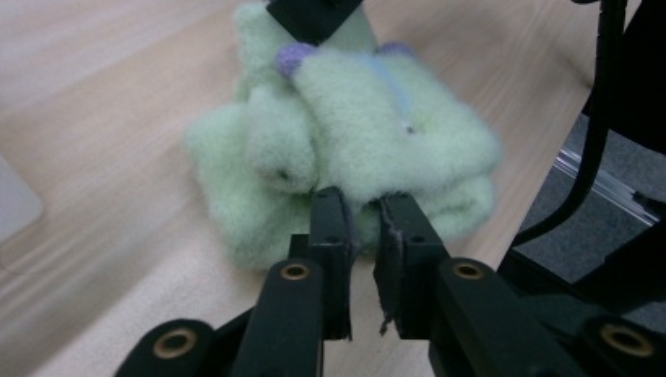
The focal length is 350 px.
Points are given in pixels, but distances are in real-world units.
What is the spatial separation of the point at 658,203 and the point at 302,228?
4.031 feet

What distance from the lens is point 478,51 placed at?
0.212 m

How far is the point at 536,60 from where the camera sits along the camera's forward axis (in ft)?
0.712

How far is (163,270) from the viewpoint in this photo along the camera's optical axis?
12.2cm

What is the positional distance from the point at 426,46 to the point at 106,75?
0.168 metres

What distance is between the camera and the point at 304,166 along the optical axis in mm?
94

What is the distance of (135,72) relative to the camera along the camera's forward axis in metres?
0.163

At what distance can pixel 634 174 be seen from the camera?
0.984m

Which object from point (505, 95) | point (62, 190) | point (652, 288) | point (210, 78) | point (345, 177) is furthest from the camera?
point (652, 288)

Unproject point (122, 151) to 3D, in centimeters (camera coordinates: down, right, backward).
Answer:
(-1.5, -8.5, -14.1)

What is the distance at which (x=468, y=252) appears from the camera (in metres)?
0.145

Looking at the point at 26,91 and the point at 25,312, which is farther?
the point at 26,91

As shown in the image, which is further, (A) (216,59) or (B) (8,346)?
(A) (216,59)

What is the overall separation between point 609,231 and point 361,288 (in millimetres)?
1058

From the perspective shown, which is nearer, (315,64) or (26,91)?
(315,64)

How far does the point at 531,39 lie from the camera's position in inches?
8.93

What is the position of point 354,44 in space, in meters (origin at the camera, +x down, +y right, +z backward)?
(-0.052, 0.008, -0.127)

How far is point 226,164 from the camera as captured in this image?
12.7cm

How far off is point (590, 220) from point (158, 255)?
1.085m

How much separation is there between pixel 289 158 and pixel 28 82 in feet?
0.452

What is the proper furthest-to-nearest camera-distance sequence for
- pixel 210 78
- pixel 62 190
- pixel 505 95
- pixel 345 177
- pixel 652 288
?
pixel 652 288
pixel 505 95
pixel 210 78
pixel 62 190
pixel 345 177

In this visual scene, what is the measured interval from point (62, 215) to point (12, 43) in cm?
9.6

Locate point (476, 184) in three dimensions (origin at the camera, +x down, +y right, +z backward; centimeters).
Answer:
(-0.1, 4.6, -11.3)
